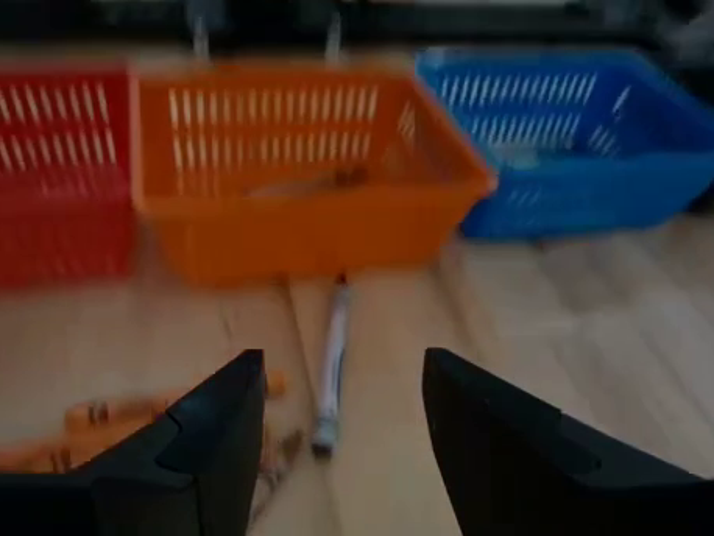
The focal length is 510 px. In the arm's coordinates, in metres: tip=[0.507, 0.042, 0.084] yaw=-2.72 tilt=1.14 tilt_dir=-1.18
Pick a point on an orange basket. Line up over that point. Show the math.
Orange basket: at (250, 130)
Where the gripper would land: (306, 519)
Gap right in the image ≈ -0.033 m
Gap up in the image ≈ 0.198 m
Image right, in the arm's axes = (cos(yaw), sin(yaw)) = (cos(-2.72), sin(-2.72)) = (-0.912, -0.409)
Image up, in the arm's axes = (-sin(yaw), cos(yaw)) = (0.409, -0.912)
Move = gap right · image right + gap up · image up = -0.033 · (-0.912, -0.409) + 0.198 · (0.409, -0.912) = (0.111, -0.167) m
New position = tip + move = (0.507, 0.042) + (0.111, -0.167) = (0.618, -0.125) m
Length of the move = √(0.111² + (-0.167)²) = 0.201 m
Lined up to begin with (within 0.02 m)? 0.201 ≥ 0.02, so no
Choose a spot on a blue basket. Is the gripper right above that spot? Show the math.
Blue basket: at (607, 148)
Where the gripper would land: (306, 519)
Gap right in the image ≈ 0.201 m
Gap up in the image ≈ 0.233 m
Image right, in the arm's axes = (cos(yaw), sin(yaw)) = (cos(-2.72), sin(-2.72)) = (-0.912, -0.409)
Image up, in the arm's axes = (-sin(yaw), cos(yaw)) = (0.409, -0.912)
Move = gap right · image right + gap up · image up = 0.201 · (-0.912, -0.409) + 0.233 · (0.409, -0.912) = (-0.088, -0.295) m
New position = tip + move = (0.507, 0.042) + (-0.088, -0.295) = (0.419, -0.253) m
Length of the move = √((-0.088)² + (-0.295)²) = 0.308 m
Lined up (within 0.02 m)? 0.308 ≥ 0.02, so no
